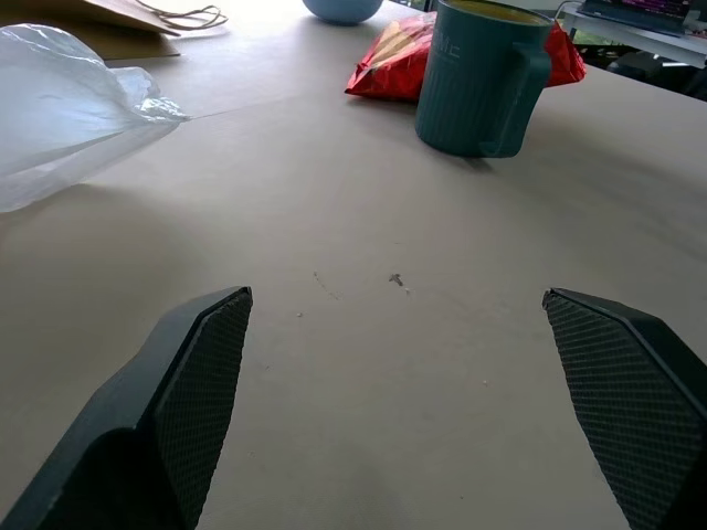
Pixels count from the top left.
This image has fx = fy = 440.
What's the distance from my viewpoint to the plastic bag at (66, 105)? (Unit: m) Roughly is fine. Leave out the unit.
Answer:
0.19
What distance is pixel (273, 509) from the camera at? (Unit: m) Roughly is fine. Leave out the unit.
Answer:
0.12
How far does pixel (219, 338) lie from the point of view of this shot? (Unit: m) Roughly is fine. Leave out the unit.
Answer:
0.08
